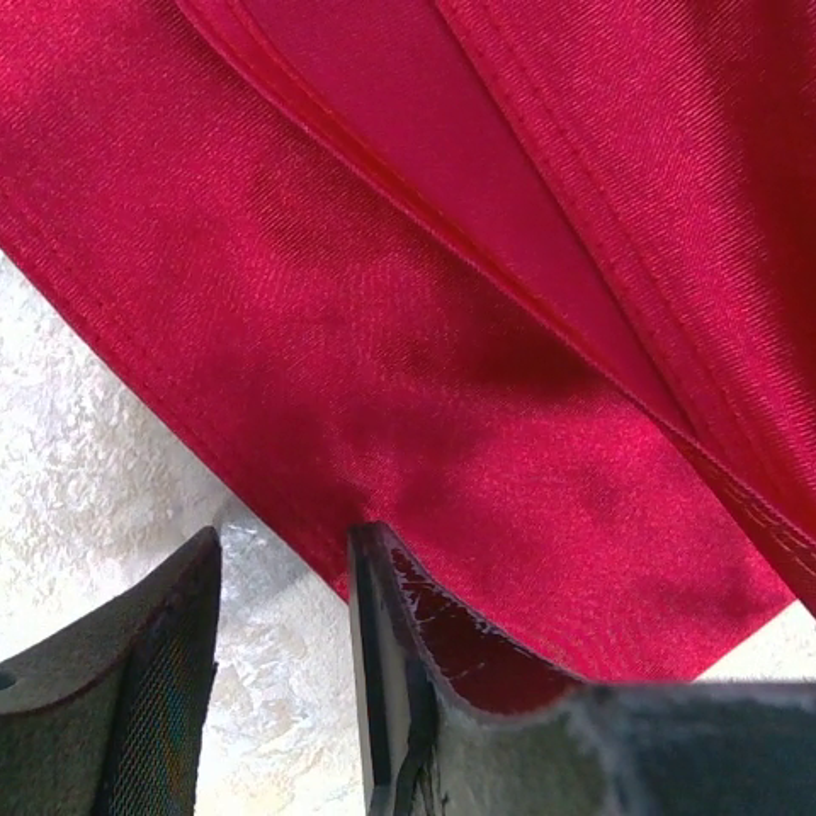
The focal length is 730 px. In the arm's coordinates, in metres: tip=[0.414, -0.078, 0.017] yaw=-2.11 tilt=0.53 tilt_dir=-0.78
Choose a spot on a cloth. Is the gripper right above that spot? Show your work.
Cloth: pixel (580, 310)
Going straight down, the gripper lands at: (294, 531)
Error right in the picture ≈ 0.055 m
Error up in the picture ≈ 0.046 m
Picture right, in the arm's axes = (cos(yaw), sin(yaw)) = (cos(-2.11), sin(-2.11)) = (-0.513, -0.858)
Picture up, in the arm's axes = (-sin(yaw), cos(yaw)) = (0.858, -0.513)
Move = error right * picture right + error up * picture up = 0.055 * (-0.513, -0.858) + 0.046 * (0.858, -0.513) = (0.011, -0.071) m
Target = tip + move = (0.414, -0.078) + (0.011, -0.071) = (0.425, -0.149) m
Distance to move = sqrt(0.011^2 + (-0.071)^2) = 0.072 m
Lined up (within 0.02 m)? 0.072 >= 0.02, so no
